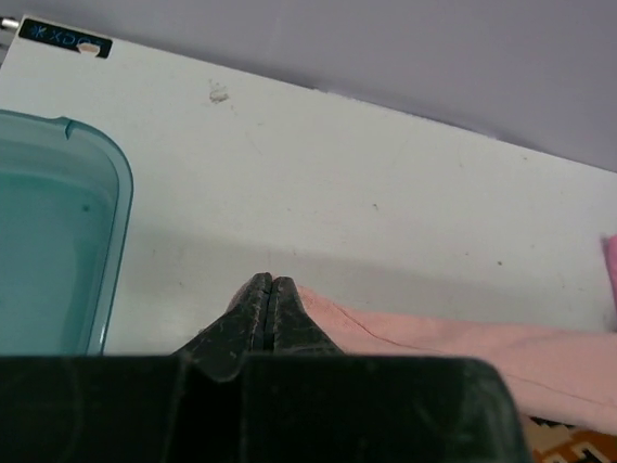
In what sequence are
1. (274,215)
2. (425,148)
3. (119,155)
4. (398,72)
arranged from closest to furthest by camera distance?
(119,155), (274,215), (398,72), (425,148)

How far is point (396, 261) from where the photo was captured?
0.583m

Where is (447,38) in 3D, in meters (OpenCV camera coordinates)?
(0.175, -0.244, 0.547)

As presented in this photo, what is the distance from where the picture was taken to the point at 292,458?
3.0cm

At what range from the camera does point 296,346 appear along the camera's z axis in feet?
0.279

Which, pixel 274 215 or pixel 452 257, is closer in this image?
pixel 274 215

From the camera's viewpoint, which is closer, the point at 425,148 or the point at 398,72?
the point at 398,72

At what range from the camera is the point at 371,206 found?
601mm

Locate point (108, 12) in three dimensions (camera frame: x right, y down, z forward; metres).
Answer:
(-0.257, -0.282, 0.537)

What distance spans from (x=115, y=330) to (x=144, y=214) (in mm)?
139

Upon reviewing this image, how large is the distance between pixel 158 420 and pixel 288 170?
21.81 inches

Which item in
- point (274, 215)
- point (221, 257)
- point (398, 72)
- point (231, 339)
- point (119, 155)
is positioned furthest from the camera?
point (398, 72)

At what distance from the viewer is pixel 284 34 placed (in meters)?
0.558

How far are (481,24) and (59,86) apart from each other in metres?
0.530

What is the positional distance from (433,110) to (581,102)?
20.7 centimetres

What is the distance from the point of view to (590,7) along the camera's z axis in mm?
494

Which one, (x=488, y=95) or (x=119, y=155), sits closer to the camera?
(x=119, y=155)

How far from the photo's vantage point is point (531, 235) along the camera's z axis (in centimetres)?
67.0

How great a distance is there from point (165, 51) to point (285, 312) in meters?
0.586

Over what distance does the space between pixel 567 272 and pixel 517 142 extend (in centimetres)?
22.7

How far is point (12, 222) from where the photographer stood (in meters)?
0.454

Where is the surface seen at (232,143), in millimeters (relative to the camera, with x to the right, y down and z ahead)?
(-102, -118, 569)

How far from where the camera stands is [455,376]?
3.4 centimetres
